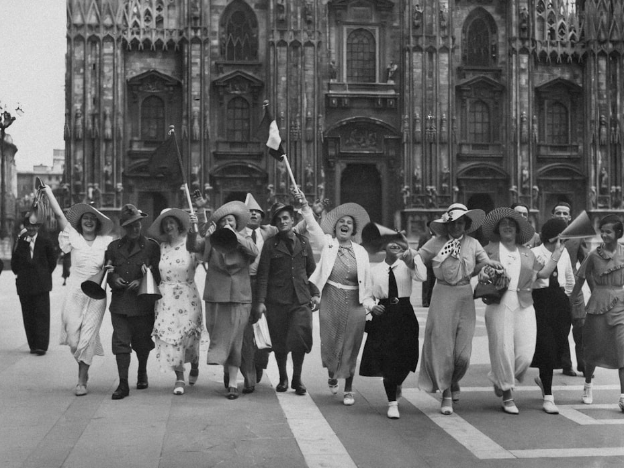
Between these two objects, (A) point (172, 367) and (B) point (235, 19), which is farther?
(B) point (235, 19)

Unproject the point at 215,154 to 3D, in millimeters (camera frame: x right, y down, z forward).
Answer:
(-4151, -3425, 36540)

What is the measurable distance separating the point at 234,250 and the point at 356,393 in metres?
1.99

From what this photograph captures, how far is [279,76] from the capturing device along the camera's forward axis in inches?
1422

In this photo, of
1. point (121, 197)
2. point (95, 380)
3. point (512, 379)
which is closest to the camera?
point (512, 379)

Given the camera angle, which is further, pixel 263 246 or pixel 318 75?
pixel 318 75

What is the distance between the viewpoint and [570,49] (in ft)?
126

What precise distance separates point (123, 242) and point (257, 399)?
2217mm

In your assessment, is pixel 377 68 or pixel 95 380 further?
pixel 377 68

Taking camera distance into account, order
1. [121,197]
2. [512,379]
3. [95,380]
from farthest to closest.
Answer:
[121,197] → [95,380] → [512,379]

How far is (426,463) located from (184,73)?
32.0 m

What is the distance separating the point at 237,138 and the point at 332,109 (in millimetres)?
4391

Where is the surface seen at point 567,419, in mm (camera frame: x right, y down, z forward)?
(2317, 1678, 7648)

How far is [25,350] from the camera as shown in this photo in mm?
12149

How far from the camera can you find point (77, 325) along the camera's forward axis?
29.1 ft

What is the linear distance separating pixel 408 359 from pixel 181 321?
249 centimetres

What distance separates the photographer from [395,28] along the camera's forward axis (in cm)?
3740

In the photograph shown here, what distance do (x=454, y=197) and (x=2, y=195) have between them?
20.1 metres

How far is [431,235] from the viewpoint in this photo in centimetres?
2705

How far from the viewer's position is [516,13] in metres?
37.7

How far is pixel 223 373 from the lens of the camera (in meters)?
10.2

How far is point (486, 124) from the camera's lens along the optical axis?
3830 cm

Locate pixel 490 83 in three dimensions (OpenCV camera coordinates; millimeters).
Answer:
(7932, -6680, 37516)
